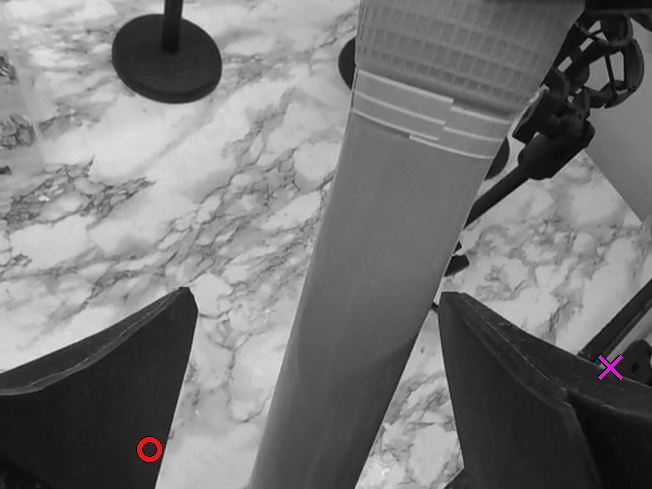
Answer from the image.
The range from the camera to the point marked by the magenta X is 559 millimeters.
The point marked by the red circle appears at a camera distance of 115 millimeters.
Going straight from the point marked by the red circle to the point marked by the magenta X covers 582 millimeters.
